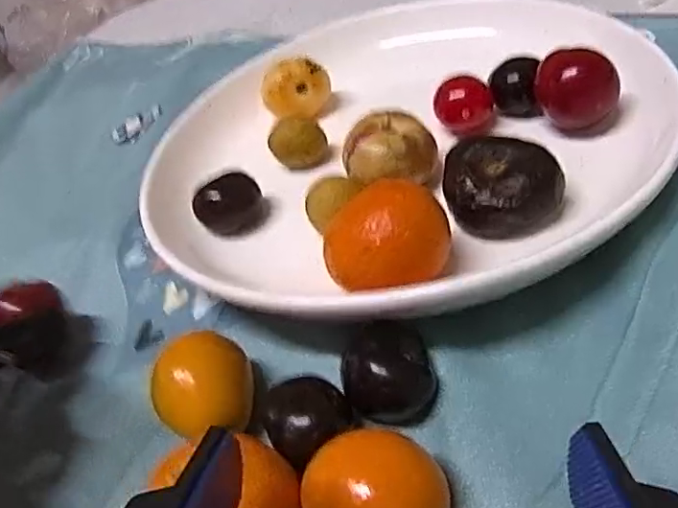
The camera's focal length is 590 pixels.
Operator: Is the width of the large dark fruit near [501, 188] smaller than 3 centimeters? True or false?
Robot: False
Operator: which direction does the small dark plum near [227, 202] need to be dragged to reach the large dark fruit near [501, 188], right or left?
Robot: Right
